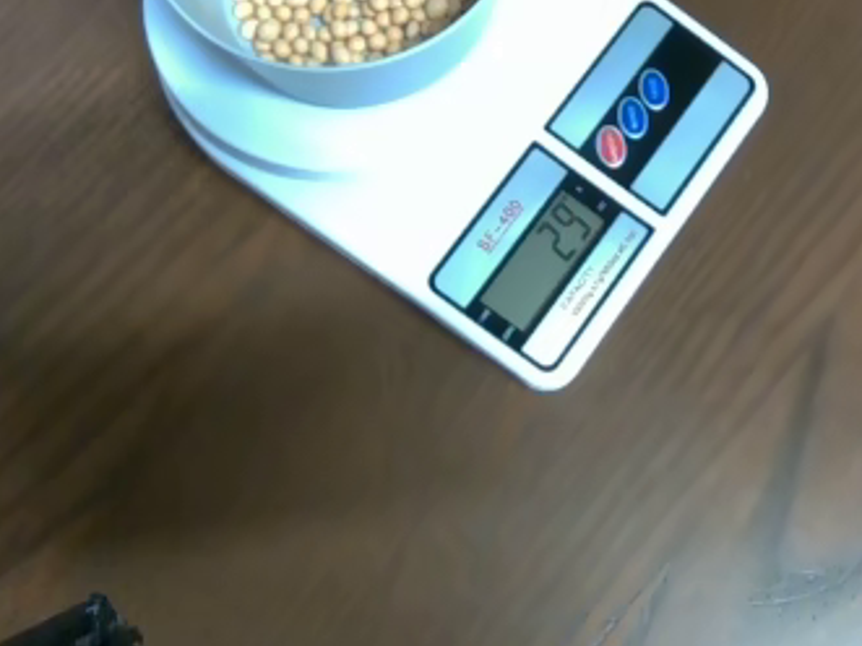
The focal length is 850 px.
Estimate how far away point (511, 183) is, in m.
0.31
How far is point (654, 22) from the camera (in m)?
0.32
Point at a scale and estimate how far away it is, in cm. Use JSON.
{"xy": [506, 186], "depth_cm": 30.7}
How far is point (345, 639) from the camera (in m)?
0.29
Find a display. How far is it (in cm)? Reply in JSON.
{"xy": [548, 256], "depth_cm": 30.6}
